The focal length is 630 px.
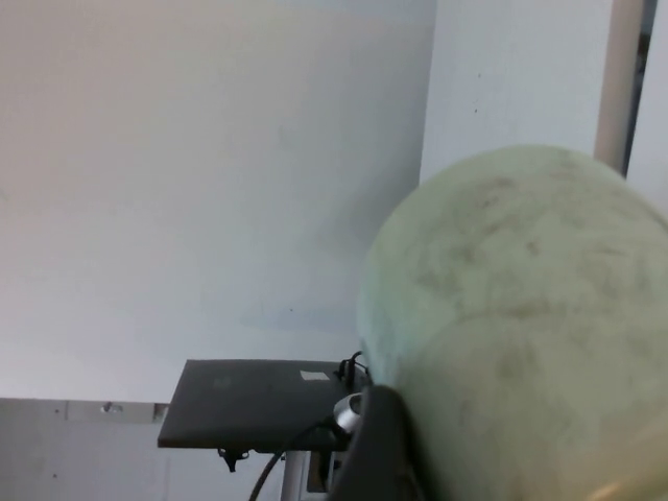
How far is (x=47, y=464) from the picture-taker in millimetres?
2401

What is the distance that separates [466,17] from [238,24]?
61.8 centimetres

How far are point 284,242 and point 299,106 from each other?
335 mm

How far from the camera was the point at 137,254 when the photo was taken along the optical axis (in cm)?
152.1

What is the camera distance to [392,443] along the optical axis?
0.306 feet

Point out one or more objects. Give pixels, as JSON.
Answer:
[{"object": "cup", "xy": [523, 335]}]

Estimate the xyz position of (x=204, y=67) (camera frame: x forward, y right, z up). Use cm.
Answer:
(147.3, -29.6, 45.6)

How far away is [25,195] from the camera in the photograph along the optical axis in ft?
4.775

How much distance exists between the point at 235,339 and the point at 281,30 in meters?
0.770

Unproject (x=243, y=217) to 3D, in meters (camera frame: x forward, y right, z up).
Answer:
(1.564, -0.218, 0.115)

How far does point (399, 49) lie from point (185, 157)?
1.870ft

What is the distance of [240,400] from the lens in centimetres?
92.6

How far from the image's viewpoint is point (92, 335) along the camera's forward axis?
1528 mm

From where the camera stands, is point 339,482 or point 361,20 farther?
point 361,20

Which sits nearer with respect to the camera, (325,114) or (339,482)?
(339,482)

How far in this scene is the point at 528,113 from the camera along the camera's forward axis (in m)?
0.808

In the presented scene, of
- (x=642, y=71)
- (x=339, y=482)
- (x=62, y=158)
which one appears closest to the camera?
(x=339, y=482)

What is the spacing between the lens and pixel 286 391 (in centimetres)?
97.2
